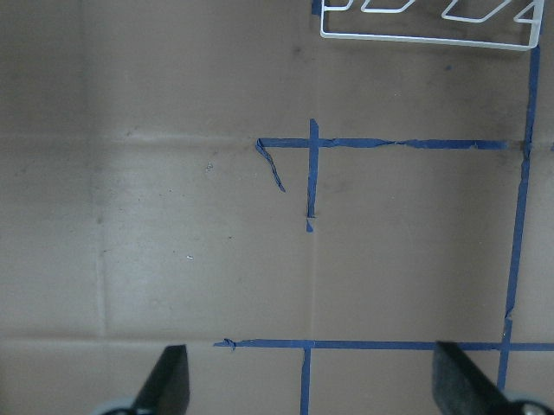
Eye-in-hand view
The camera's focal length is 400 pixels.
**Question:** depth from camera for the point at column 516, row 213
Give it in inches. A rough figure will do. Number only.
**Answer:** 18

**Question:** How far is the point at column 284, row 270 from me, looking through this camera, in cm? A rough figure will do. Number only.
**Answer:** 47

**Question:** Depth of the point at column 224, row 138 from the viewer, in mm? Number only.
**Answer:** 448

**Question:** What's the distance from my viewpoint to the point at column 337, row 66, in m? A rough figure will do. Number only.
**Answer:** 0.44

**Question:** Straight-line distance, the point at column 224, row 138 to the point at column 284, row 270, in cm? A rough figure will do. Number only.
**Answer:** 17

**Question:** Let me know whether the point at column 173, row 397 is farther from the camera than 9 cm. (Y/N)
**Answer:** Y

